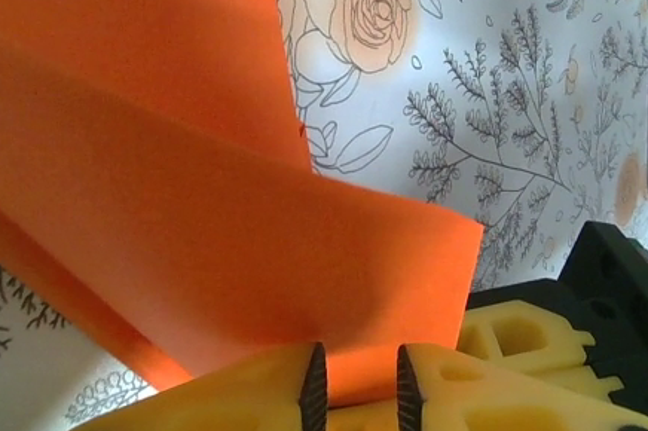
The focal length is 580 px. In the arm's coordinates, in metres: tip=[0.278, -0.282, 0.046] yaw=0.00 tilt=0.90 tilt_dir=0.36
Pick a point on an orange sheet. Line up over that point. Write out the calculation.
Orange sheet: at (83, 100)
Where the gripper would land: (239, 315)
Gap right in the picture ≈ -0.037 m
Gap up in the picture ≈ 0.046 m
Picture right, in the arm's axes = (cos(yaw), sin(yaw)) = (cos(0.00), sin(0.00)) = (1.000, 0.000)
Picture up, in the arm's axes = (-sin(yaw), cos(yaw)) = (0.000, 1.000)
Move = gap right · picture right + gap up · picture up = -0.037 · (1.000, 0.000) + 0.046 · (0.000, 1.000) = (-0.037, 0.046) m
Target = tip + move = (0.278, -0.282) + (-0.037, 0.046) = (0.241, -0.236) m
Distance to move = √((-0.037)² + 0.046²) = 0.059 m
Lined up already (within 0.02 m)? 0.059 ≥ 0.02, so no
